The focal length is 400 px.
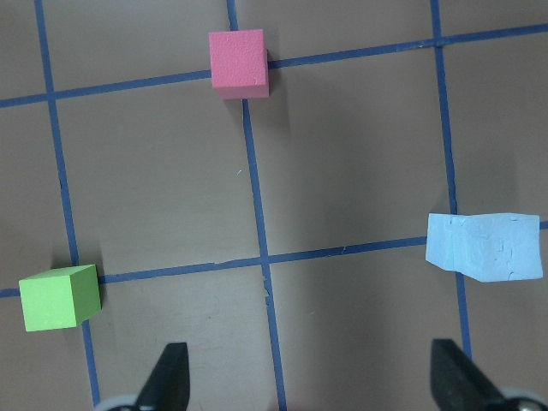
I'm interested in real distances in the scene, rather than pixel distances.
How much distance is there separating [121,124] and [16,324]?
292 millimetres

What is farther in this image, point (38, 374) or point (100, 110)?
point (38, 374)

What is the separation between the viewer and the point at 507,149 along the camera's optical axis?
1.577 feet

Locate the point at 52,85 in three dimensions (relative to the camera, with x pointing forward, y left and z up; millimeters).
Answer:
(487, 278, 145)

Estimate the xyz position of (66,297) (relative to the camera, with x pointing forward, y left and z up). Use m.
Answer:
(0.444, 0.239, -0.104)

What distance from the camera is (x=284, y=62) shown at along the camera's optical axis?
478 millimetres

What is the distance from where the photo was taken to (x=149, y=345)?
0.51 meters

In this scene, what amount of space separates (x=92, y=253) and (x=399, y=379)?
0.42m

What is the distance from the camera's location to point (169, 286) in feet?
1.66

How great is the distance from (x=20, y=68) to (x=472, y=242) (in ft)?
1.81

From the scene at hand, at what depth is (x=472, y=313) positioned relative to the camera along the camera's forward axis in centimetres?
50.2

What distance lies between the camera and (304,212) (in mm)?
495

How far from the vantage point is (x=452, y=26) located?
469 mm

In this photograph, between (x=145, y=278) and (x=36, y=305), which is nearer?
(x=36, y=305)

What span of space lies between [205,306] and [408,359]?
26.6 centimetres

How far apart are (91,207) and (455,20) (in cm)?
49.4

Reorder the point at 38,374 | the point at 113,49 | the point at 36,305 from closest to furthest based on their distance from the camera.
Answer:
the point at 36,305 → the point at 113,49 → the point at 38,374

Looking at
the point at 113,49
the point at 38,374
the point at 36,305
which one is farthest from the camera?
the point at 38,374

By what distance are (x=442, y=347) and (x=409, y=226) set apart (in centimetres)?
37.8

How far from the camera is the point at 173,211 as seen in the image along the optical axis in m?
0.50

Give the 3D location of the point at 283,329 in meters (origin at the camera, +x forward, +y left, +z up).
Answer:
(0.507, -0.004, -0.158)

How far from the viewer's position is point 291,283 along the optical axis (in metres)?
0.50
